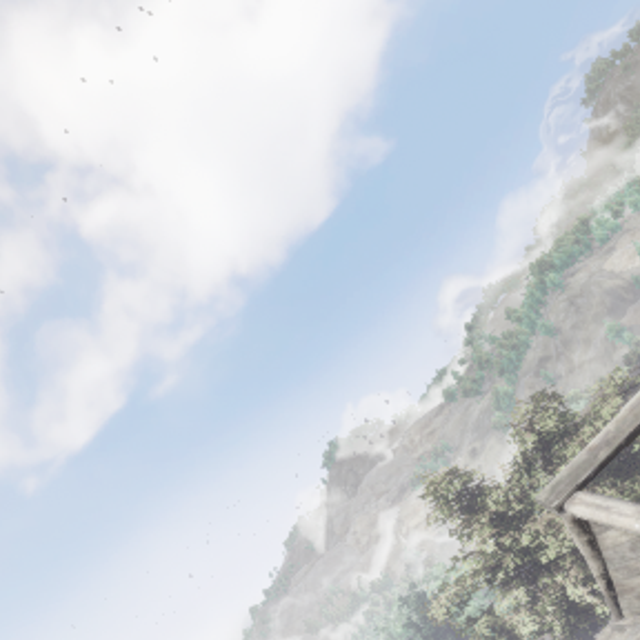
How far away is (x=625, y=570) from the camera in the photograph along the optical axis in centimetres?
1288

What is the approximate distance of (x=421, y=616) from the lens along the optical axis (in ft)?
139

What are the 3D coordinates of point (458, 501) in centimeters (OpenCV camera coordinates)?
(486, 683, 2668)

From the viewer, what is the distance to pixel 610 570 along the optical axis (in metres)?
13.5

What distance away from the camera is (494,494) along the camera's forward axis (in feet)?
79.3

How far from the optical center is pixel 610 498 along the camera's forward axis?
11.6 meters

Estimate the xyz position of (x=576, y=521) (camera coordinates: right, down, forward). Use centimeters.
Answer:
(412, 346, 1242)

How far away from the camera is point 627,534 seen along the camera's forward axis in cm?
1165

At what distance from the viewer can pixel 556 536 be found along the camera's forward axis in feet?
71.5

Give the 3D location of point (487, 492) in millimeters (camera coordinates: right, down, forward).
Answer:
(5270, 5846, 24128)

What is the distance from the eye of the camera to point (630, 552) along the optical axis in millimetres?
12122

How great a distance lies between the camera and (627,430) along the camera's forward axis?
497 inches
